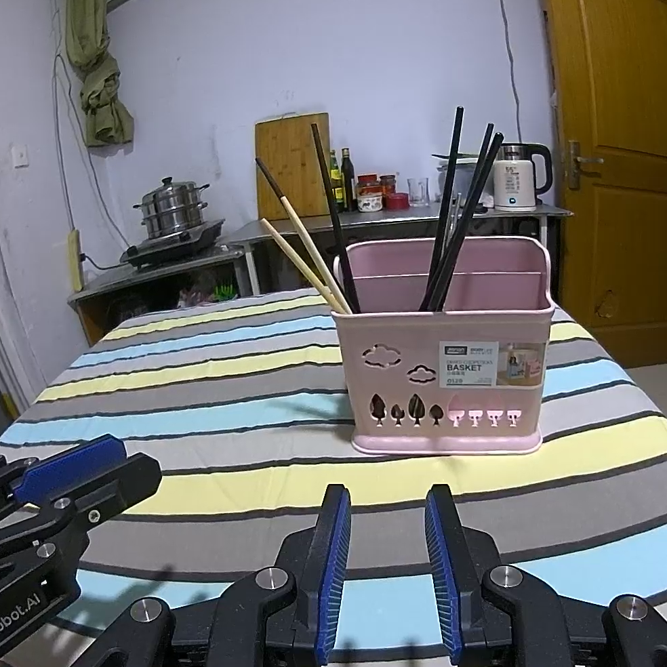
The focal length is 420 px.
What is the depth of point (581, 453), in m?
0.283
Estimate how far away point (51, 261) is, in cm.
108.5
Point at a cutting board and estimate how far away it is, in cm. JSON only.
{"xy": [283, 142], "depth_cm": 143.5}
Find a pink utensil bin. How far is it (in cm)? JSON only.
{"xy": [453, 380], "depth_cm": 27.8}
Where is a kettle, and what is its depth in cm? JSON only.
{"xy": [513, 169], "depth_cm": 117.2}
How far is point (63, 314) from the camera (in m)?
1.187
